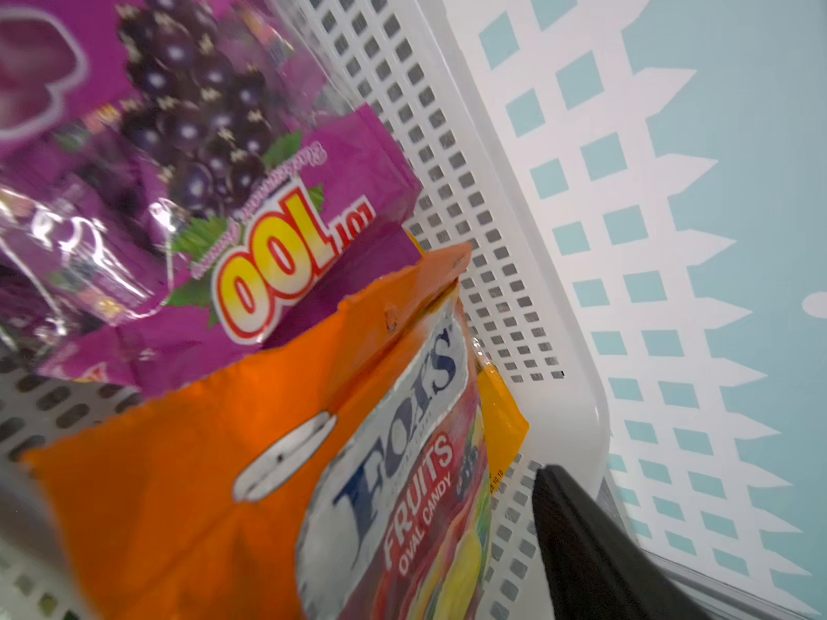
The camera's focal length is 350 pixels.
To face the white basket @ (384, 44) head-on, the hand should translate 1.7 centimetres left and 11.7 centimetres up.
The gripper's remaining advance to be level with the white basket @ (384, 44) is 13.9 centimetres.
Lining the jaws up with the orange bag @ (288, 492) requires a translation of 2.5 centimetres left and 2.7 centimetres up.
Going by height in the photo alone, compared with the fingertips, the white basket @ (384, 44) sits higher.
